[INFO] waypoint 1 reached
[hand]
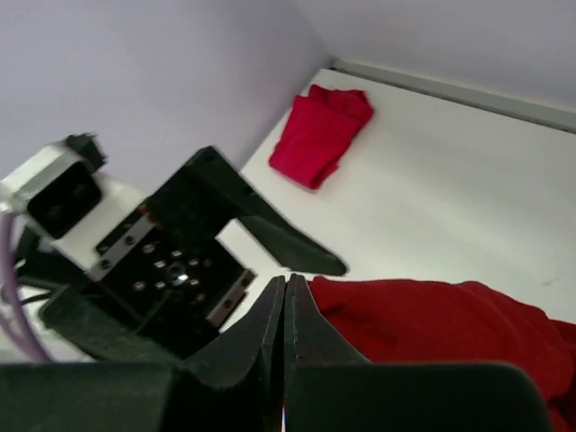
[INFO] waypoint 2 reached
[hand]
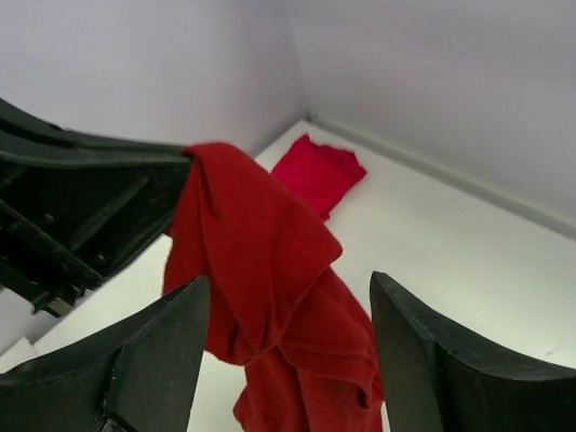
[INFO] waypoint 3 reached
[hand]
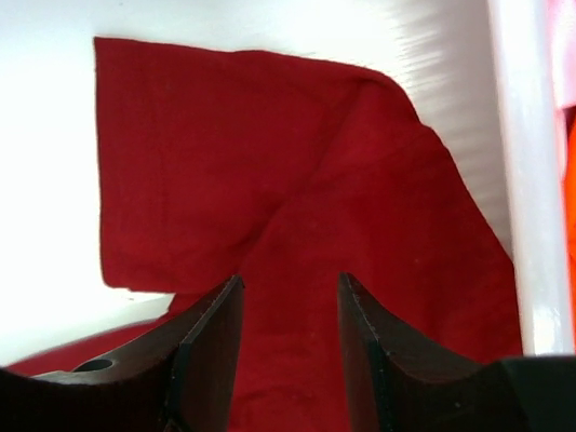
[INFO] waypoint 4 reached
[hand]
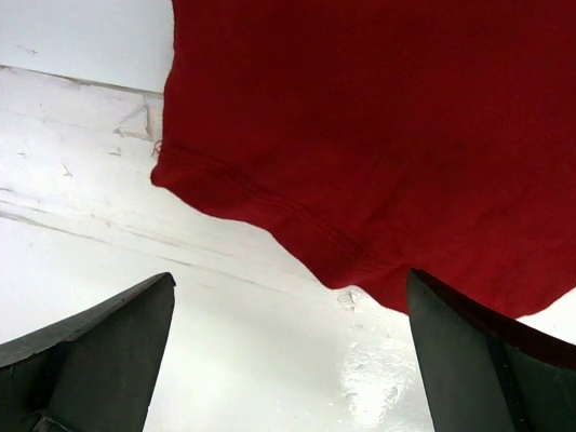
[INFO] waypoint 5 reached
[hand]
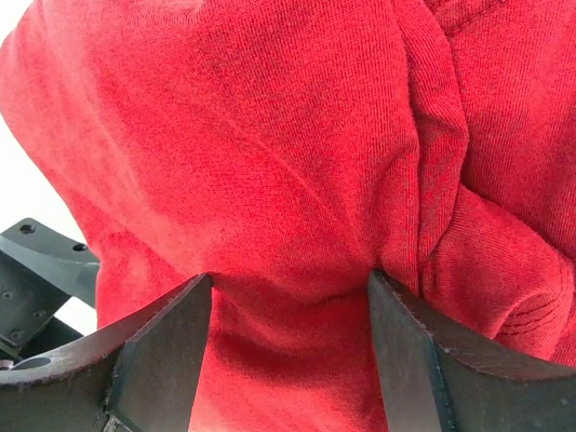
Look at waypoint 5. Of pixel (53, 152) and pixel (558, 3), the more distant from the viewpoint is pixel (53, 152).
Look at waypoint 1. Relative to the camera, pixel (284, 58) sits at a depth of 92 cm.
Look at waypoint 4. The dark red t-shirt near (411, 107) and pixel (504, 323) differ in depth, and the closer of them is pixel (504, 323).
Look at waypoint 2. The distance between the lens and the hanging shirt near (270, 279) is 21 cm.
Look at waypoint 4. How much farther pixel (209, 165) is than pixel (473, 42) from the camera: 5 cm.
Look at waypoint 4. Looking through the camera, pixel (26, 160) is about 23 cm away.
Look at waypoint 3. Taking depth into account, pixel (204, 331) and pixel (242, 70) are 16 cm apart.
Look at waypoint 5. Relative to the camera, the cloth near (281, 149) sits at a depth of 12 cm.
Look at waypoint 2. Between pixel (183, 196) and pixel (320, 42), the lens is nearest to pixel (183, 196).
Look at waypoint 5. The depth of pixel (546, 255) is 11 cm.
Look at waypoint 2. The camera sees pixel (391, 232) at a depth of 72 cm.
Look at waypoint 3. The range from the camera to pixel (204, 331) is 9 cm.
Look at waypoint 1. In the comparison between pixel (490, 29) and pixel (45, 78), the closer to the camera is pixel (490, 29).
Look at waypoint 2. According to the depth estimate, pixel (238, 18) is 77 cm from the camera.
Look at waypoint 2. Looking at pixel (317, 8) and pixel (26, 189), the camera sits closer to pixel (26, 189).
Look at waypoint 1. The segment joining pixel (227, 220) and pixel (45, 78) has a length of 60 cm.
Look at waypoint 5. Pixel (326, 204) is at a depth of 12 cm.
